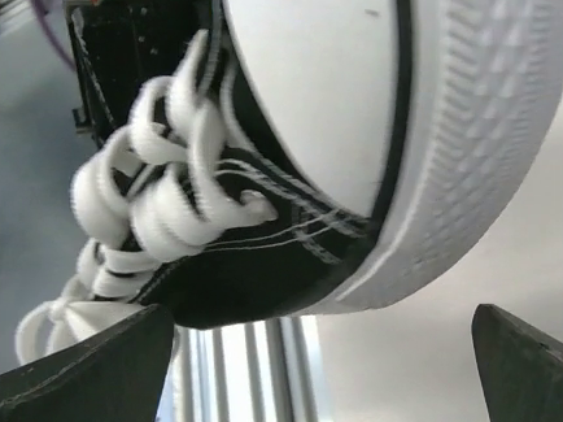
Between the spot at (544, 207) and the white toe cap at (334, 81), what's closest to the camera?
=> white toe cap at (334, 81)
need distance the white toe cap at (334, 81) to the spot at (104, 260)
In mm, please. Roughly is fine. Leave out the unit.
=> 88
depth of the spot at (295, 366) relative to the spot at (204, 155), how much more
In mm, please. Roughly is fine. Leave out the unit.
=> 249
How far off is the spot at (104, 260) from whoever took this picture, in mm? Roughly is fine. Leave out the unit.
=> 149
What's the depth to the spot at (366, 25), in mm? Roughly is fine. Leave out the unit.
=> 90
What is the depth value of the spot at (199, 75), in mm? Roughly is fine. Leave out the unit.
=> 122
